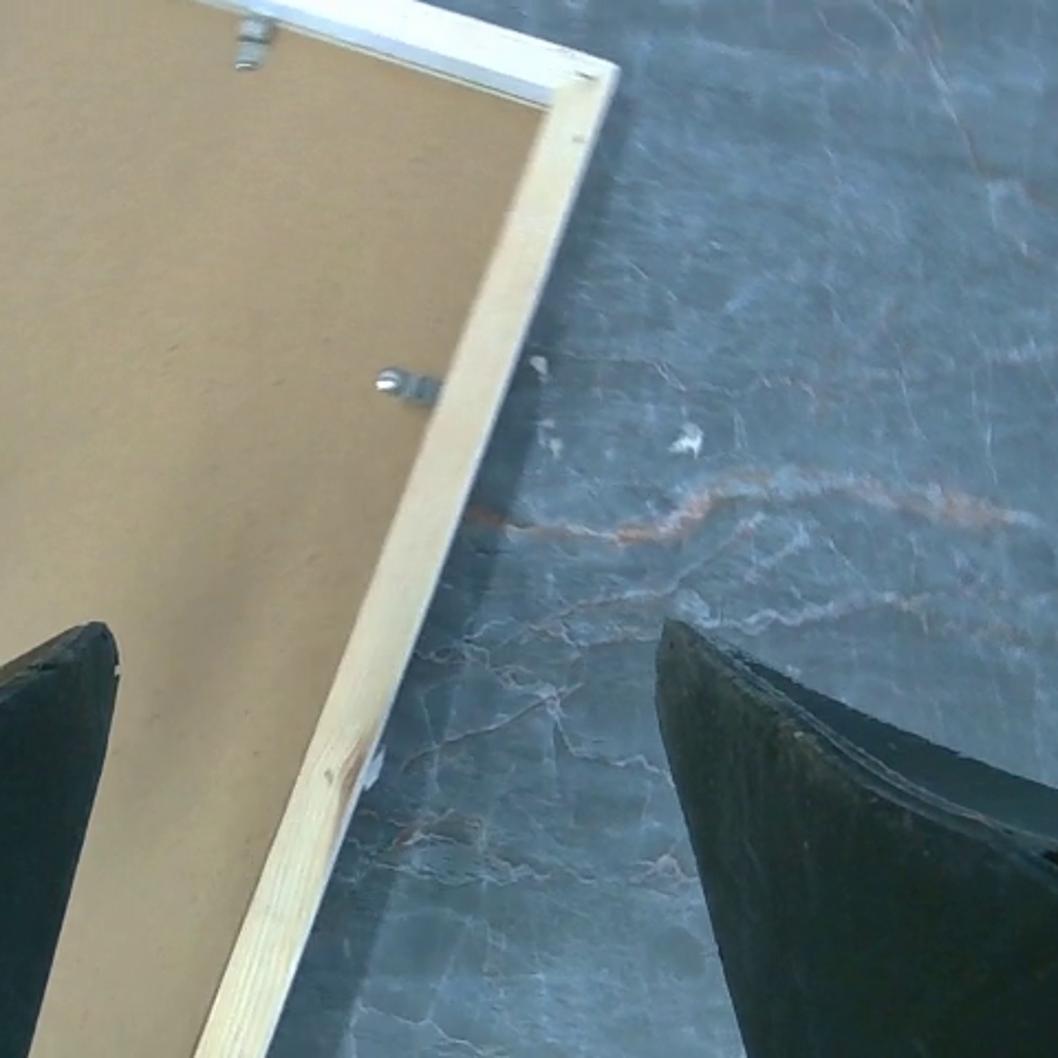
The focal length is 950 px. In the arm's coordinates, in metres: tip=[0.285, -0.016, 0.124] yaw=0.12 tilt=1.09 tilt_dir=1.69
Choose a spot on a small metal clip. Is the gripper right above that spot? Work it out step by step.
Small metal clip: pixel (247, 42)
Spot straight below the gripper: (385, 679)
Gap right in the image ≈ -0.043 m
Gap up in the image ≈ 0.198 m
Image right, in the arm's axes = (cos(yaw), sin(yaw)) = (cos(0.12), sin(0.12)) = (0.993, 0.120)
Image up, in the arm's axes = (-sin(yaw), cos(yaw)) = (-0.120, 0.993)
Move = gap right × image right + gap up × image up = -0.043 × (0.993, 0.120) + 0.198 × (-0.120, 0.993) = (-0.066, 0.191) m
Target = tip + move = (0.285, -0.016) + (-0.066, 0.191) = (0.219, 0.175) m
Length of the move = √((-0.066)² + 0.191²) = 0.202 m
Lined up (within 0.02 m)? 0.202 ≥ 0.02, so no
